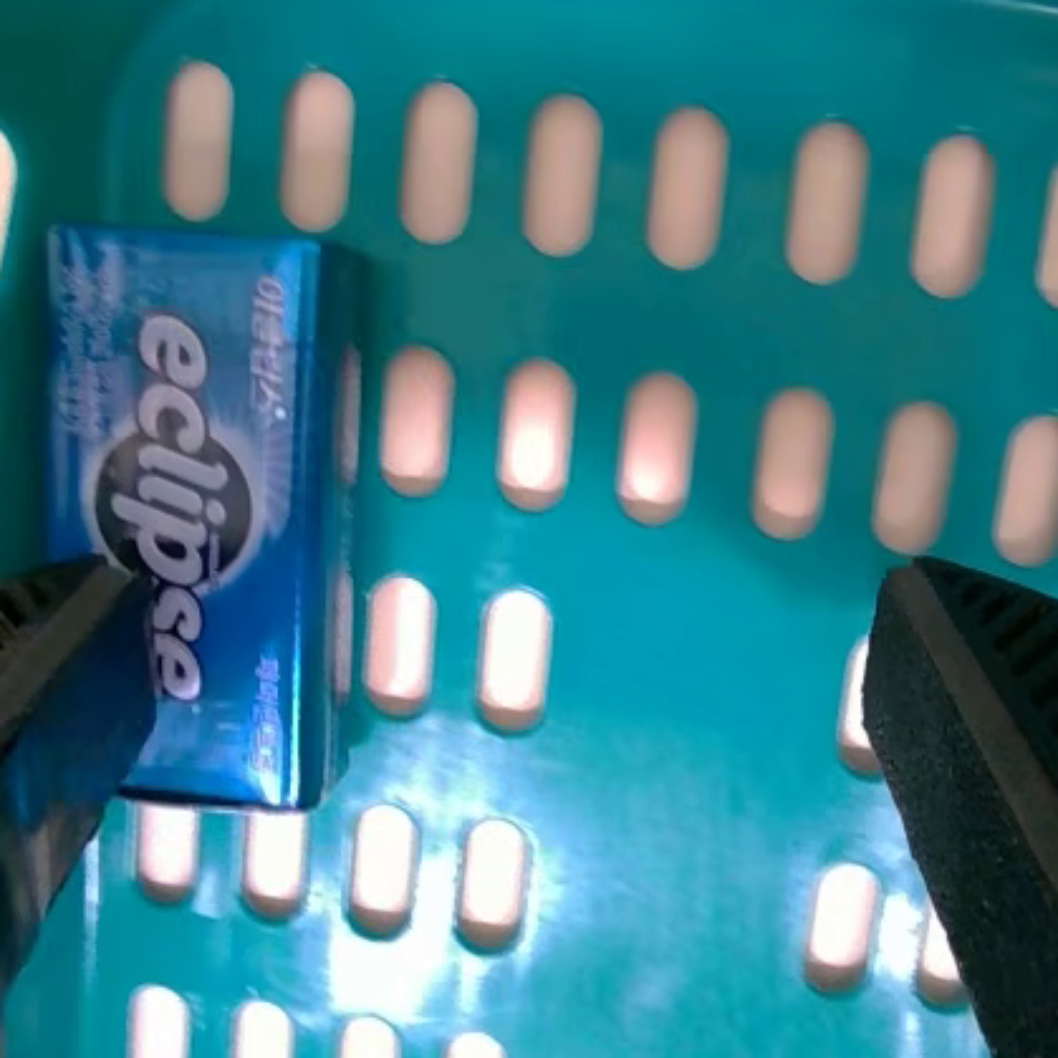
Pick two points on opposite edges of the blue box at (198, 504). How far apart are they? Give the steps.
Physical span ≈ 7.2 cm
Opposite edges: (191, 799), (205, 236)
Apparent span = √((205 - 191)² + (799 - 236)²) = 563 px
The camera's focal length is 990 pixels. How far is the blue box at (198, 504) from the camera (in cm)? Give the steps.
Distance from the camera = focal length × physical span / apparent span = 990 × 7.2 / 563 = 12.7 cm
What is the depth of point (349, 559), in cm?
13.7
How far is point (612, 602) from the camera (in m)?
0.140
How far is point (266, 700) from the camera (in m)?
0.126
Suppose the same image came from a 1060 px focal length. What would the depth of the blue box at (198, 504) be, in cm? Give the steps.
Distance from the camera = focal length × physical span / apparent span = 1060 × 7.2 / 563 = 13.6 cm
